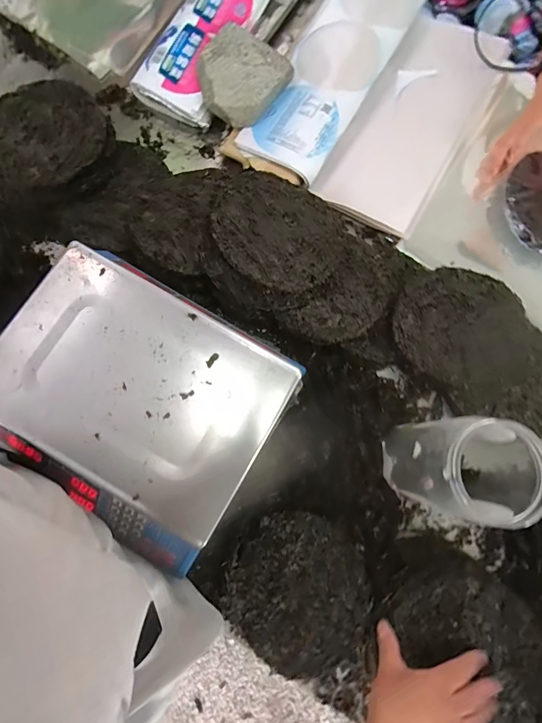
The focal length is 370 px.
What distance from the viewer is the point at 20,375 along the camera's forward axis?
42.5cm

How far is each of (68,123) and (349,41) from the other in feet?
1.77

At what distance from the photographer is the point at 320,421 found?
1.897 feet

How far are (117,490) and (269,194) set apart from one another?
455mm

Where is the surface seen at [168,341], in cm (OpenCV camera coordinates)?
(-12.2, -2.4, 44.0)

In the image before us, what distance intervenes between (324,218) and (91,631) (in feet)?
1.84

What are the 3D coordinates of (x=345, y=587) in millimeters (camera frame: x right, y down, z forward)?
(100, 302, 497)

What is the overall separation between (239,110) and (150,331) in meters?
0.47

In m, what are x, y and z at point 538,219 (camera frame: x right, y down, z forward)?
(0.462, -0.245, 0.644)

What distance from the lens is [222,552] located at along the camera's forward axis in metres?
0.57

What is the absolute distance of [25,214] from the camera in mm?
637

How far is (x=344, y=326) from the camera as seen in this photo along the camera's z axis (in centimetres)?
57.3

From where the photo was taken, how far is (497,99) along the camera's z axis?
72.5 centimetres

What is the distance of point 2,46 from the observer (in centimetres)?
77.8

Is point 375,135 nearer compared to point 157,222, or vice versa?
point 157,222

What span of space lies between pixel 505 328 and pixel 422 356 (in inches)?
5.50

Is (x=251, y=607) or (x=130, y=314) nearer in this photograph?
(x=130, y=314)

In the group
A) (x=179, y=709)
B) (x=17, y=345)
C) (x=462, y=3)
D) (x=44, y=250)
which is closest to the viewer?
(x=17, y=345)

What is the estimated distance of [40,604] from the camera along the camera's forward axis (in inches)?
9.50

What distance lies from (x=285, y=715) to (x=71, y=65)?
1761 millimetres

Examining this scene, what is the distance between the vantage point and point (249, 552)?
54.2 centimetres

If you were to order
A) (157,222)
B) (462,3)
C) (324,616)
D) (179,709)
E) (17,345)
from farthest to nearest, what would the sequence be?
(462,3)
(179,709)
(157,222)
(324,616)
(17,345)

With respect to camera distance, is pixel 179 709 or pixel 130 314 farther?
pixel 179 709
